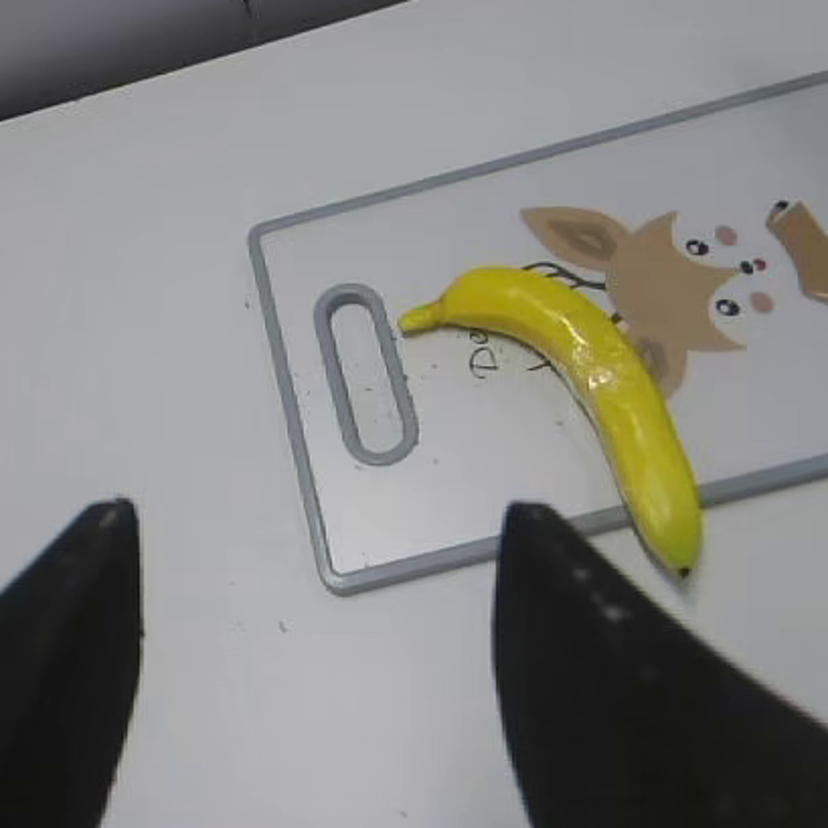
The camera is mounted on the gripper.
The arm's lateral step to align the jaws with the board at 345,527 is 2 cm right.
To be level with the board at 345,527, the gripper must still advance 34 cm.
